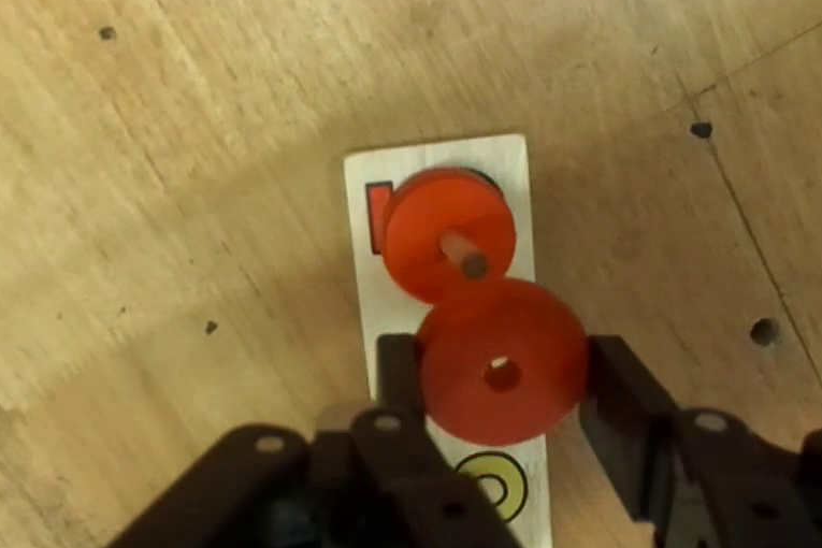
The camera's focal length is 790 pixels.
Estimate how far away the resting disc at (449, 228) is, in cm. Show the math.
Real size ≈ 3.8 cm
Edges: (383, 257), (506, 204)
Size in the image = √((506 − 383)² + (257 − 204)²) = 134 px
Depth = focal length × real size / size in the image = 790 × 3.8 / 134 = 22.4 cm
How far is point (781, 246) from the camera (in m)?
0.248
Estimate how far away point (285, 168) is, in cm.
23.9
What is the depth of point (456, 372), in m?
0.165
